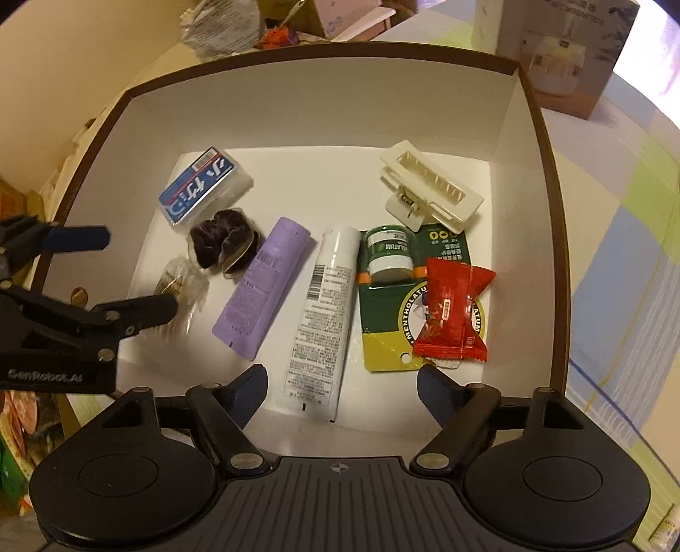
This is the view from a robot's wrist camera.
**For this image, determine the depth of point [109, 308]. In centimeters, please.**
Roughly 11.9 centimeters.

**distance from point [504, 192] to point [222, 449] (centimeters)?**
My estimate is 23.1 centimeters.

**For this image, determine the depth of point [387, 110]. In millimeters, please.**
Close to 220 millimeters.

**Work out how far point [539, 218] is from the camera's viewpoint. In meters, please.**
Its depth is about 0.135 meters.

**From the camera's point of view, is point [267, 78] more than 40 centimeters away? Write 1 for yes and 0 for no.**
0

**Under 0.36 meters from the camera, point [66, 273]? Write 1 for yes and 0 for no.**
1

